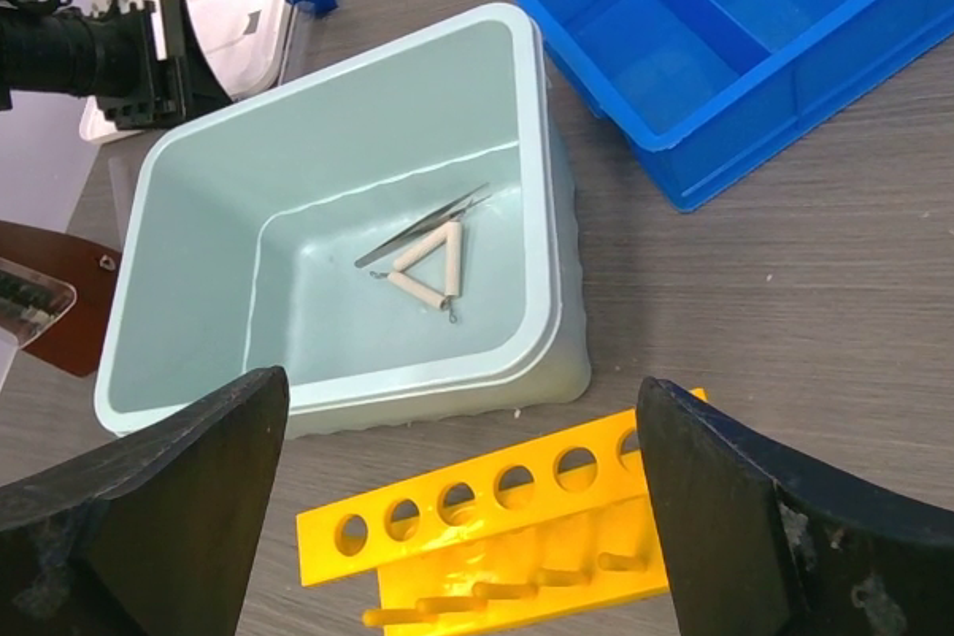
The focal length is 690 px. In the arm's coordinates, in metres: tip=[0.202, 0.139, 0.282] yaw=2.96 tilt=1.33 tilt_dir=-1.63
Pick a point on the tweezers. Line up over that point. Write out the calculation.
Tweezers: at (454, 208)
Where the gripper would land: (694, 524)
Error right in the image: about -0.141 m
Error up in the image: about 0.233 m
Image right, in the arm's axes = (cos(yaw), sin(yaw)) = (cos(2.96), sin(2.96)) = (-0.984, 0.181)
Image up, in the arm's axes = (-sin(yaw), cos(yaw)) = (-0.181, -0.984)
Move = error right * image right + error up * image up = -0.141 * (-0.984, 0.181) + 0.233 * (-0.181, -0.984) = (0.097, -0.255) m
Goal = tip + move = (0.202, 0.139) + (0.097, -0.255) = (0.299, -0.116) m
Length of the move = sqrt(0.097^2 + (-0.255)^2) = 0.273 m
Lined up to begin with (within 0.02 m)? 0.273 >= 0.02, so no
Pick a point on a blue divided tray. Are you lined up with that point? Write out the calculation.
Blue divided tray: at (721, 32)
Where the gripper would land: (694, 524)
Error right in the image: about 0.062 m
Error up in the image: about 0.294 m
Image right, in the arm's axes = (cos(yaw), sin(yaw)) = (cos(2.96), sin(2.96)) = (-0.984, 0.181)
Image up, in the arm's axes = (-sin(yaw), cos(yaw)) = (-0.181, -0.984)
Move = error right * image right + error up * image up = 0.062 * (-0.984, 0.181) + 0.294 * (-0.181, -0.984) = (-0.114, -0.278) m
Goal = tip + move = (0.202, 0.139) + (-0.114, -0.278) = (0.088, -0.139) m
Length of the move = sqrt((-0.114)^2 + (-0.278)^2) = 0.300 m
Lined up (within 0.02 m)? 0.300 >= 0.02, so no
